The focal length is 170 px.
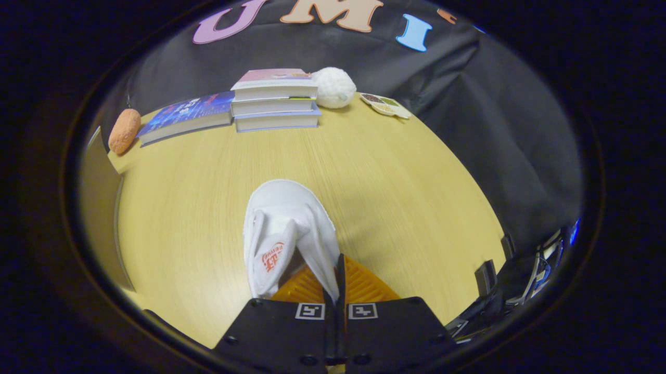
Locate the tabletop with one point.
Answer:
[406, 208]

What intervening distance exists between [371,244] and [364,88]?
0.741 meters

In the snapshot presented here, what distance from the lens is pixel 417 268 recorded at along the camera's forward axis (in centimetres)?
18.6

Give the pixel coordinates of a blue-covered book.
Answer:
(187, 117)

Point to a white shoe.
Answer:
(286, 233)

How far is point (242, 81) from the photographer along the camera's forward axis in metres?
0.237

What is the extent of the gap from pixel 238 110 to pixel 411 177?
348mm

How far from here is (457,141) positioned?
2.322ft

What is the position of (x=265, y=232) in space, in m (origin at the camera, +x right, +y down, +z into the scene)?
(-0.058, 0.037, 0.127)

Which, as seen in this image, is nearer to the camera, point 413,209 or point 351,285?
point 351,285

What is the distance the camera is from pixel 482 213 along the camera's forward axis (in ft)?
0.918

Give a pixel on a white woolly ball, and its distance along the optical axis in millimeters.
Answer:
(334, 87), 315 millimeters

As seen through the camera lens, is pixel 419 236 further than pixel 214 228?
Yes

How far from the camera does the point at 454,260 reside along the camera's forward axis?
200mm

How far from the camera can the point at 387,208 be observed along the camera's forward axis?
0.777 ft

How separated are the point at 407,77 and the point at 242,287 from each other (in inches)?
37.42

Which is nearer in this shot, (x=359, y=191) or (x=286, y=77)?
(x=359, y=191)

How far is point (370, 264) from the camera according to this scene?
0.599ft

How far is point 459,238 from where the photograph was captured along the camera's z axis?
8.94 inches

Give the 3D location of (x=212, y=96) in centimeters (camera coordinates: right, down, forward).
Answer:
(-33.0, -29.5, 28.7)

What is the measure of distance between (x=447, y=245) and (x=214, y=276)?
0.321 m
